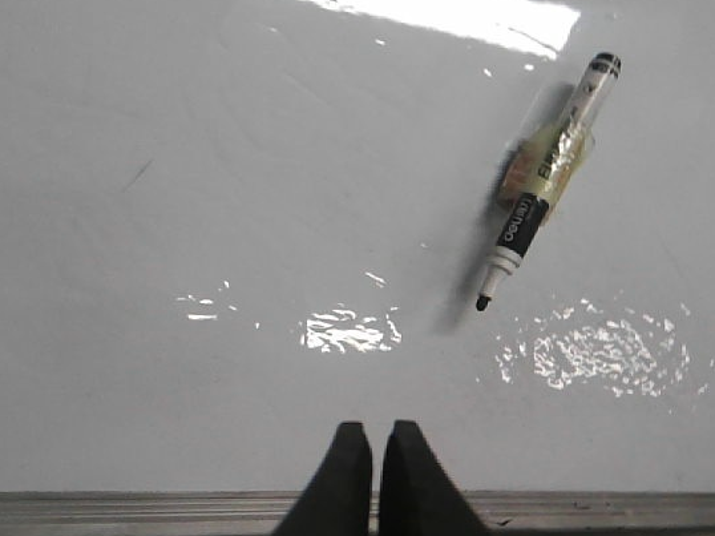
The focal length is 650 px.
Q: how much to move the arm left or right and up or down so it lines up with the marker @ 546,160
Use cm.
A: Right 8 cm and up 2 cm
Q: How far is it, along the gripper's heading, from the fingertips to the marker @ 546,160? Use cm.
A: Approx. 19 cm
